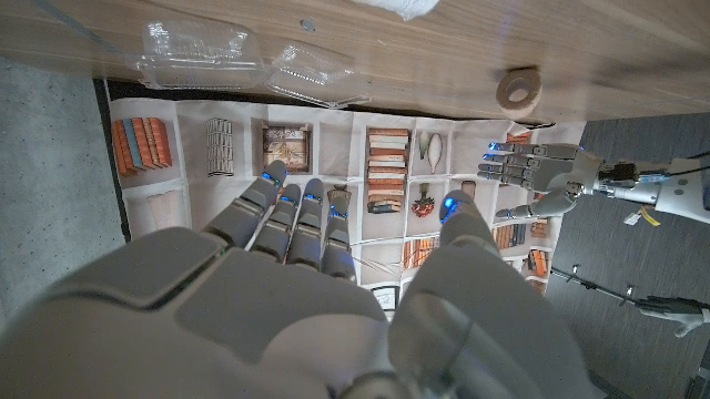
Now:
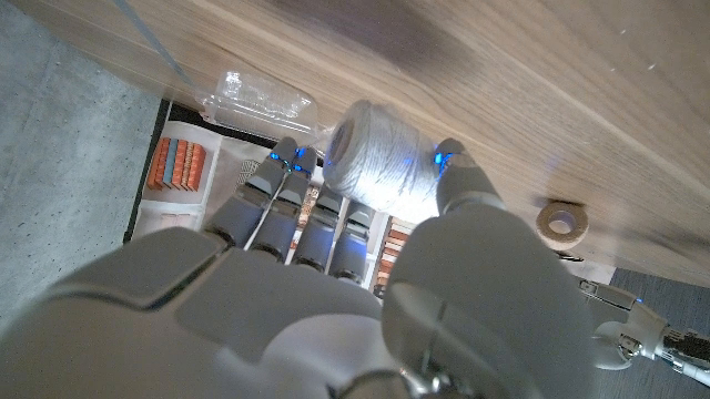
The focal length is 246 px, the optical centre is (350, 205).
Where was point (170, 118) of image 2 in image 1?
[111, 97]
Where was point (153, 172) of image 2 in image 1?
[121, 160]
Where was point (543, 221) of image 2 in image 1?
[501, 94]
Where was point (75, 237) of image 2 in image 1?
[77, 243]
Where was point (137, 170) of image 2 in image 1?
[103, 163]
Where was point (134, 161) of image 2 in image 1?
[96, 155]
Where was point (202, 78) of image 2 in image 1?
[124, 40]
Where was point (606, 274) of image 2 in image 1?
[577, 131]
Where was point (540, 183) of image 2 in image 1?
[496, 56]
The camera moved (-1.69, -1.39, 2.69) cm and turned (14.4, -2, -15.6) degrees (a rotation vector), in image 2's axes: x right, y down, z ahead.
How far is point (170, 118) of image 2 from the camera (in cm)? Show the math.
Match in image 1: (111, 97)
Lens distortion: small, but non-square pixels can throw off triangulation
Estimated depth ≈ 63.4 cm
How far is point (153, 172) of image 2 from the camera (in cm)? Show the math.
Match in image 1: (121, 160)
Lens distortion: small
With the camera's turn undone = (121, 160) rotated by (-14.4, 2, 15.6) degrees = (156, 168)
Disparity in y = 168 - 172 = -4 px, too small to triangulate
Estimated depth ≈ 56.9 cm
